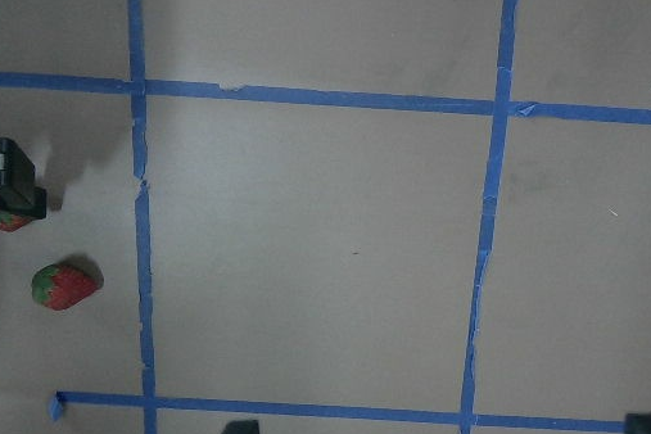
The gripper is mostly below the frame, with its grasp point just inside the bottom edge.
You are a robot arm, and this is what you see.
- Is the strawberry near (62,285) located on the left relative to the gripper in this image?
- Yes.
- please estimate depth for the strawberry near (62,285)
- About 40.2 centimeters.
